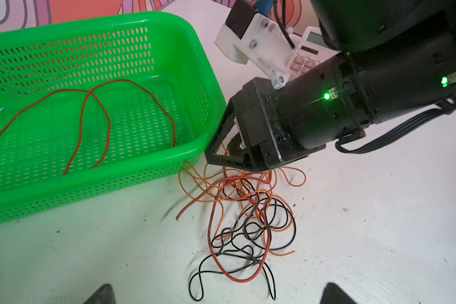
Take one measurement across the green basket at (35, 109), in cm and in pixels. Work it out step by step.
Real size ≈ 25.1 cm
Opposite edges: (22, 29), (52, 207)
Size in the image = √((52 − 22)² + (207 − 29)²) = 181 px
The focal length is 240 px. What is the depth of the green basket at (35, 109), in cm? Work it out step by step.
Distance from the camera = focal length × real size / size in the image = 240 × 25.1 / 181 = 33.3 cm
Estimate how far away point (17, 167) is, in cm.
34.7
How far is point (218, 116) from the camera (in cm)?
29.1
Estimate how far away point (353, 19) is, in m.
0.130
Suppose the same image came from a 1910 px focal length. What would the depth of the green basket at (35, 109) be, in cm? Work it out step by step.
Distance from the camera = focal length × real size / size in the image = 1910 × 25.1 / 181 = 264.9 cm
